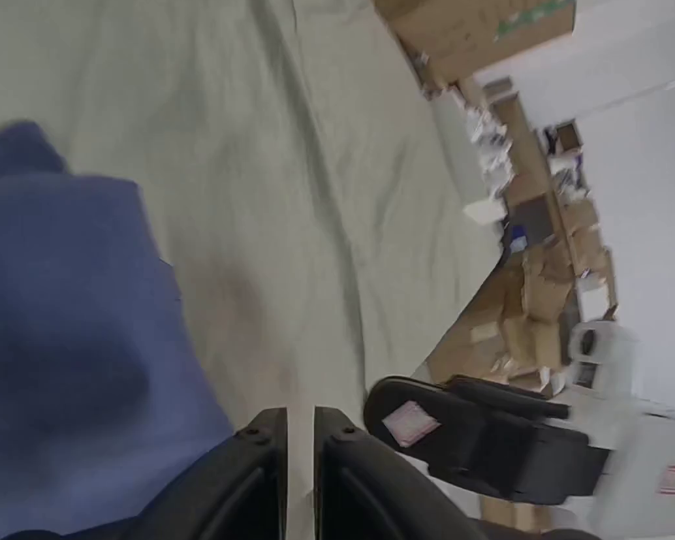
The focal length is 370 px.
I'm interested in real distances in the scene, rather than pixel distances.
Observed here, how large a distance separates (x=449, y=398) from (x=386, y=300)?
204 millimetres

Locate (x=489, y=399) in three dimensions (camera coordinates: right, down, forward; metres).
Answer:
(0.075, 0.063, 0.166)

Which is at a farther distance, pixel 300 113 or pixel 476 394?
pixel 300 113

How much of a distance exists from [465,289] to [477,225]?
11.50 inches

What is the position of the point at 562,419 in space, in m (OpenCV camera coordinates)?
(0.115, 0.075, 0.158)

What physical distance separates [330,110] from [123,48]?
22.7 centimetres

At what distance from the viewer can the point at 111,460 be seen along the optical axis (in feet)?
0.339

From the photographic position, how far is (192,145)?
20.5cm

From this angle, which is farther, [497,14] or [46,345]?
[497,14]

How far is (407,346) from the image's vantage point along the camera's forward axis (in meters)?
0.385

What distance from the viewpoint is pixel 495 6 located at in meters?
0.708

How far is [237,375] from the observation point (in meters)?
0.198

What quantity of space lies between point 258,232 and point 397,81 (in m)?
0.521

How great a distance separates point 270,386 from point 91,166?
0.160m

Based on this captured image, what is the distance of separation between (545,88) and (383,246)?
2887mm

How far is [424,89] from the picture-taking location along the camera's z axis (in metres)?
0.782

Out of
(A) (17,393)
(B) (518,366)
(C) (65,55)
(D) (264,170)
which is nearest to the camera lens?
(A) (17,393)

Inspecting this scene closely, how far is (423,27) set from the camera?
2.485ft

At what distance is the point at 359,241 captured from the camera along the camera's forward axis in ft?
1.129

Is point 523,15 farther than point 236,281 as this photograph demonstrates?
Yes

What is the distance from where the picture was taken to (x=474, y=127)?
2.601ft

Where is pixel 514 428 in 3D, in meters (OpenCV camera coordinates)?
(0.078, 0.068, 0.142)

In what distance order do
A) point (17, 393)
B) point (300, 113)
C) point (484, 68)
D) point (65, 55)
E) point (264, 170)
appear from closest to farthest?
1. point (17, 393)
2. point (65, 55)
3. point (264, 170)
4. point (300, 113)
5. point (484, 68)
